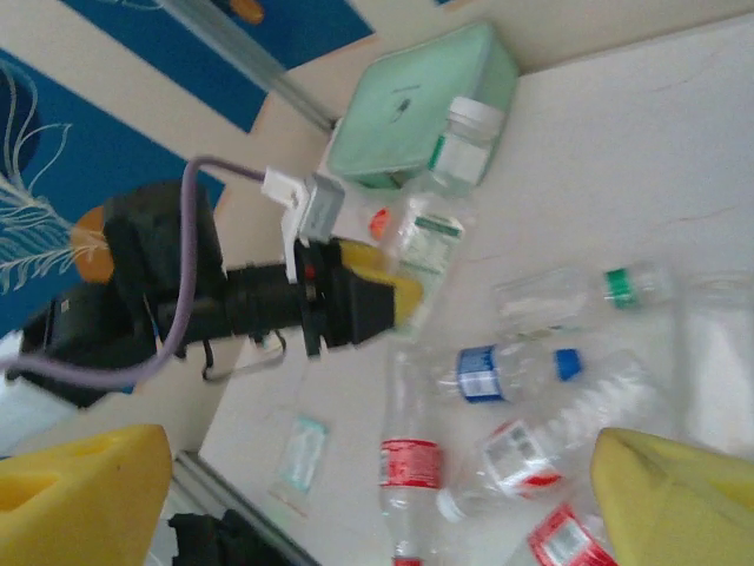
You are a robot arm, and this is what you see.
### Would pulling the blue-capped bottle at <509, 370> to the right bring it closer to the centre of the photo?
no

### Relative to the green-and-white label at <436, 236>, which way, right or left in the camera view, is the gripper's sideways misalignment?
left

